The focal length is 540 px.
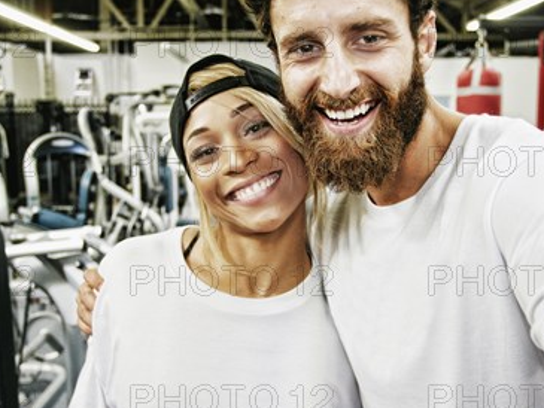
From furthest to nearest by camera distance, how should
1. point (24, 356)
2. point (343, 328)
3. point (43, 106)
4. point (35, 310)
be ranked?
point (43, 106)
point (35, 310)
point (24, 356)
point (343, 328)

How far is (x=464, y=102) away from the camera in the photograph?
4283 mm

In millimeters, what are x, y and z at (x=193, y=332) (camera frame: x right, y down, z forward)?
(-166, 271, 1133)

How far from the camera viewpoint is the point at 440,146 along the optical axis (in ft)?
3.45

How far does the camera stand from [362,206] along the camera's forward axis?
1107 mm

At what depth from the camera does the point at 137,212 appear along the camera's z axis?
4.85 meters

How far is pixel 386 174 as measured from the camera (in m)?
1.02

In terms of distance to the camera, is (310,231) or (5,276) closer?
(5,276)

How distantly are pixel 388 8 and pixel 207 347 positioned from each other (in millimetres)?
767

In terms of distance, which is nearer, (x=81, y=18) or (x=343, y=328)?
(x=343, y=328)

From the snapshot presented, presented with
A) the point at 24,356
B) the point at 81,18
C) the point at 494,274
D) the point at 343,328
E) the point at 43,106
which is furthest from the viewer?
the point at 81,18

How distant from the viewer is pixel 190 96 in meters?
1.14

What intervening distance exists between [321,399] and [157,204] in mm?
5021

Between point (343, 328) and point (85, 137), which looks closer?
point (343, 328)

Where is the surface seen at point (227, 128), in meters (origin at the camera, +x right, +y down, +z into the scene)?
(-0.09, -0.16, 1.12)

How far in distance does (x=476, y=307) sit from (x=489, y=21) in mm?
2909

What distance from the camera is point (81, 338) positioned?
8.42ft

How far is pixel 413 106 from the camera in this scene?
105 cm

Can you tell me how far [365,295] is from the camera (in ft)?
3.39

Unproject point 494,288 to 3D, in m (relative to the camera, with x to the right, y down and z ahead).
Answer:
(0.37, 0.14, 0.90)

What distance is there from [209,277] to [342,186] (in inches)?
14.4

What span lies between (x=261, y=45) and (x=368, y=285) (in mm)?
626

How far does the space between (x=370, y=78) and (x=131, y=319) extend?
70cm
